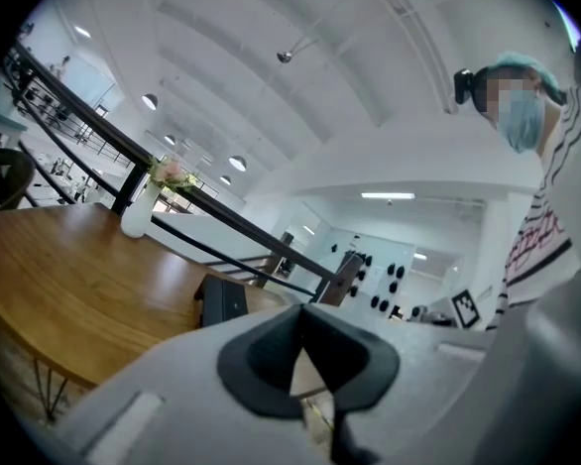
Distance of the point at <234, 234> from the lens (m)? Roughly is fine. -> ~2.3 m
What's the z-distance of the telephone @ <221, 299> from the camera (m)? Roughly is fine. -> ~0.3 m
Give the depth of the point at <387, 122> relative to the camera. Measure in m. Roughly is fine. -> ~2.0 m
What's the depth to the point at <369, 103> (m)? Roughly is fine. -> ~2.0 m
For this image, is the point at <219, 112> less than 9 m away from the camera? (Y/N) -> Y
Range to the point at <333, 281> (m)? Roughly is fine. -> ~1.3 m
